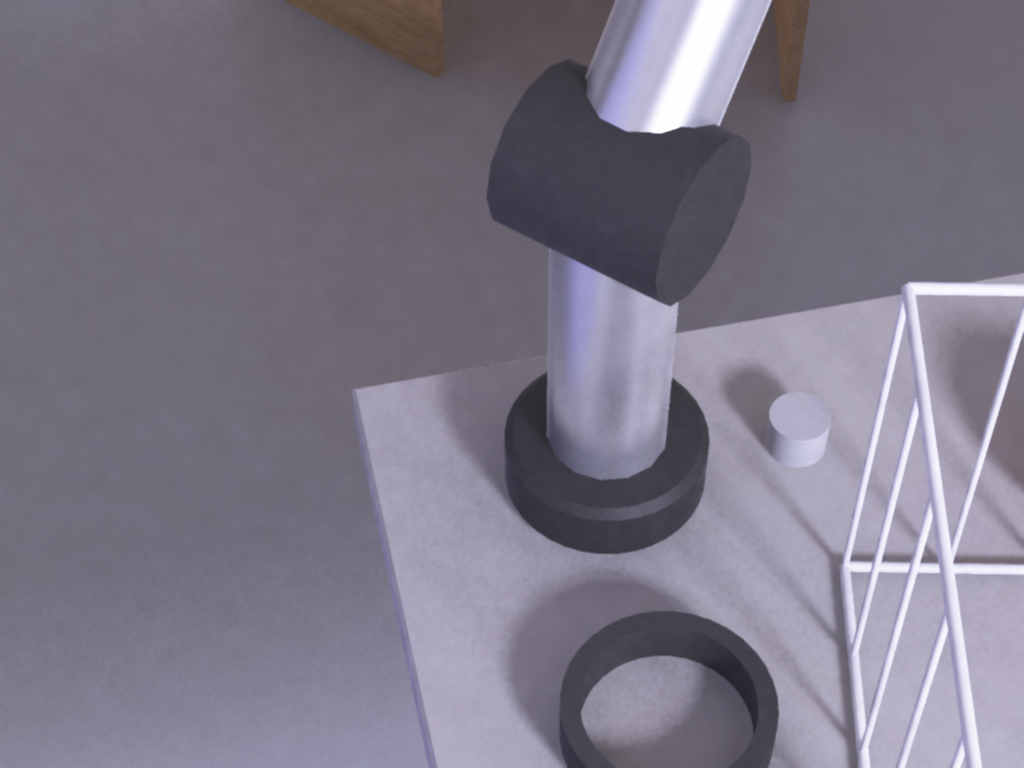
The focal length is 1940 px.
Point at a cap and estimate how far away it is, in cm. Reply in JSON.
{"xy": [797, 429], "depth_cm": 92.1}
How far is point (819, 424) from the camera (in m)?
0.92
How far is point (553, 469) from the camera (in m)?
0.89
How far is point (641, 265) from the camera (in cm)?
74.4
